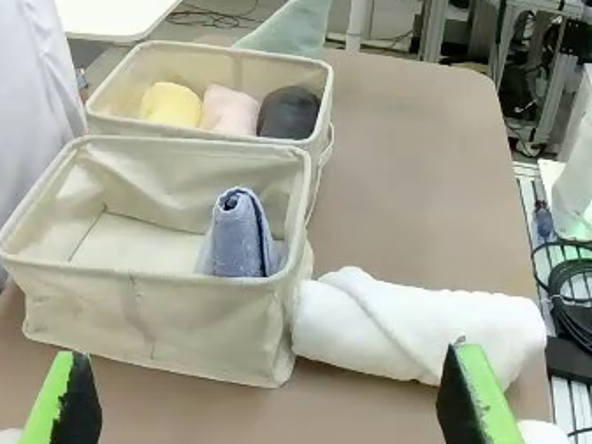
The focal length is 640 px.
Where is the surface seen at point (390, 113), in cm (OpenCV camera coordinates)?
(15.6, -17.6, 102.2)

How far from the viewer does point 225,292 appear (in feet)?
1.706

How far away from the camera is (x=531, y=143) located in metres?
2.689

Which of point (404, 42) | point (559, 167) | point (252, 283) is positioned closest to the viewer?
point (252, 283)

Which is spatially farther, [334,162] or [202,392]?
[334,162]

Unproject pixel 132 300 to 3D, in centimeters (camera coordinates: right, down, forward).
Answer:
(-14.2, 7.0, 54.1)

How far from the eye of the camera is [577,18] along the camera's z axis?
2145mm

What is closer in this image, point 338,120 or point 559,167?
point 338,120

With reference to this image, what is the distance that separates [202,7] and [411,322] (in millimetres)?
3927

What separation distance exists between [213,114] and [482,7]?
283.0cm

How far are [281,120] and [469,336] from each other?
37.7cm

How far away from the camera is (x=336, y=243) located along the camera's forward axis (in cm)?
76.7

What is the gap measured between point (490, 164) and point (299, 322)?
0.487 m

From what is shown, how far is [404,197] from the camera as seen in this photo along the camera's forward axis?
850 millimetres

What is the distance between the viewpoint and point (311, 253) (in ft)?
2.316

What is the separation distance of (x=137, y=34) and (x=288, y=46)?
1.440ft

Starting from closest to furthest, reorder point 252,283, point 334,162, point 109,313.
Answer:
1. point 252,283
2. point 109,313
3. point 334,162

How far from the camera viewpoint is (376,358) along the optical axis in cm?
58.5

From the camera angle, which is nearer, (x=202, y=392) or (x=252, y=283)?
(x=252, y=283)

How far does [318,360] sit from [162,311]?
16.0 centimetres

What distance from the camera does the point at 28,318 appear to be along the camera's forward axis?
0.602 metres

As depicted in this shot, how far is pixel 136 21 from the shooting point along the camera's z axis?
4.352 ft

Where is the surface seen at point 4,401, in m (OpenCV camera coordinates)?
(-0.275, 0.174, 0.548)
